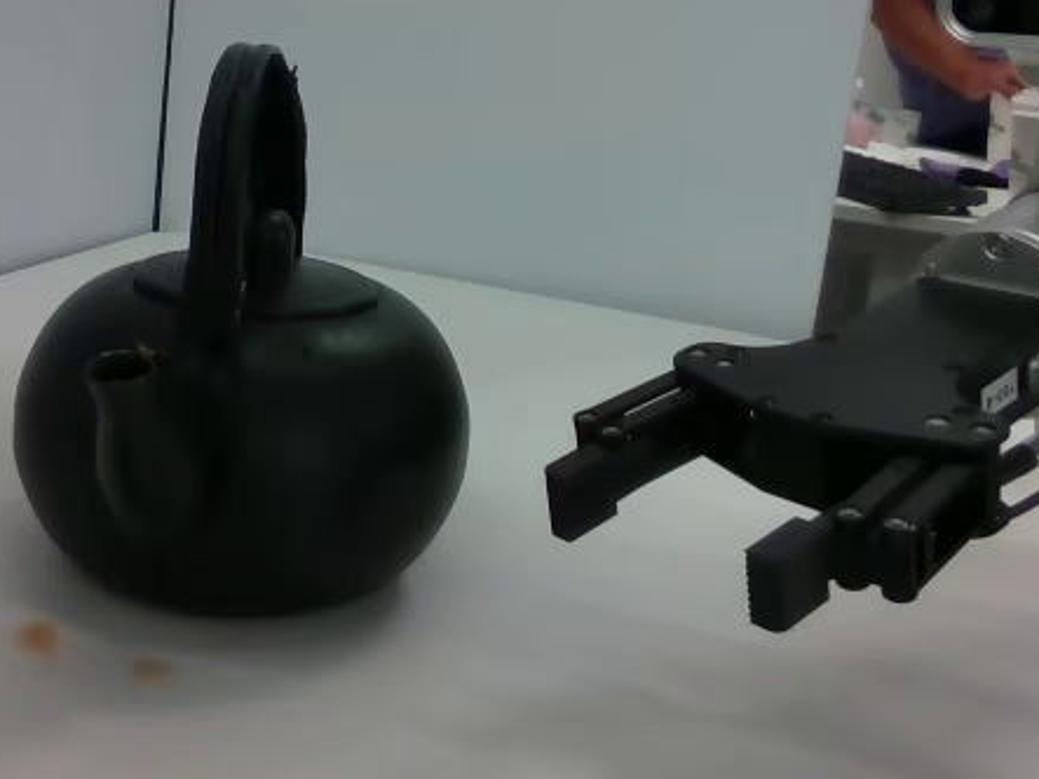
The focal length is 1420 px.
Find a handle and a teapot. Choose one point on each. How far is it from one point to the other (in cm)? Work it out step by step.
Handle: pixel (254, 139), depth ≈ 39.8 cm
Teapot: pixel (242, 421), depth ≈ 37.0 cm
Difference across the image ≈ 7.5 cm
Depth difference = 39.8 - 37.0 = 2.8 cm
Total distance = √(difference across the image² + depth difference²) = √(7.5² + 2.8²) = 8.0 cm
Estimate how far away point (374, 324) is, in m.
0.403
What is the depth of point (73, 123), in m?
0.811
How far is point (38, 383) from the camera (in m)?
0.408
